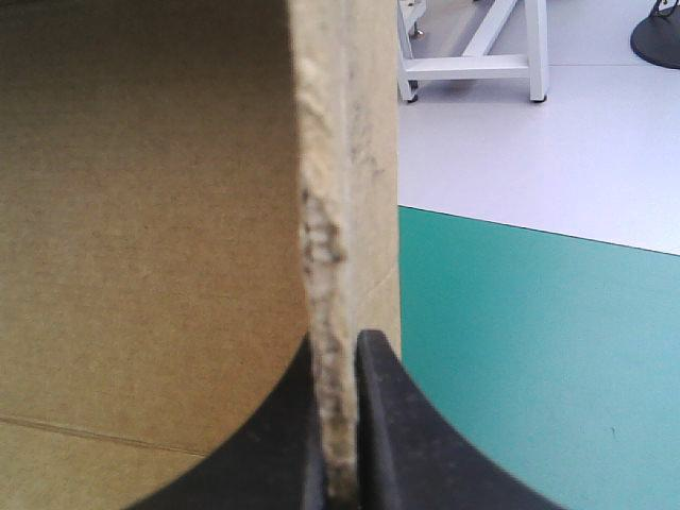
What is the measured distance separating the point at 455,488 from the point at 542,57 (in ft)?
7.275

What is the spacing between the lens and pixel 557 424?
1.616 ft

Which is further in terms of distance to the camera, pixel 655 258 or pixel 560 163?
pixel 560 163

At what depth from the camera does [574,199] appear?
1648 mm

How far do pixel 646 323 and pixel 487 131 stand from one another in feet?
5.169

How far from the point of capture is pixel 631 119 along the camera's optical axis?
1.800 m

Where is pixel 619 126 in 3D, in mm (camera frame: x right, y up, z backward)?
(951, 350, -1793)

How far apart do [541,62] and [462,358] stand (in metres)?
1.772

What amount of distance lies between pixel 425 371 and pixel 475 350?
5.9 cm

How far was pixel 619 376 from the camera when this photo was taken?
50.5 cm

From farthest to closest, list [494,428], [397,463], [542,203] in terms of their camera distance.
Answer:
[542,203] → [494,428] → [397,463]

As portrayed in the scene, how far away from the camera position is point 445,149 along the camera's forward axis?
6.661 feet

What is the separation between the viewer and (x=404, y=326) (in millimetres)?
618

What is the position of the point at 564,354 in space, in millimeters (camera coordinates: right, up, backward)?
(229, -126, -537)

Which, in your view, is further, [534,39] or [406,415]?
[534,39]

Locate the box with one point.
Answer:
[340, 191]

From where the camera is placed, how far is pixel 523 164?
1.827m

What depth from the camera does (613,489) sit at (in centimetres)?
44.2
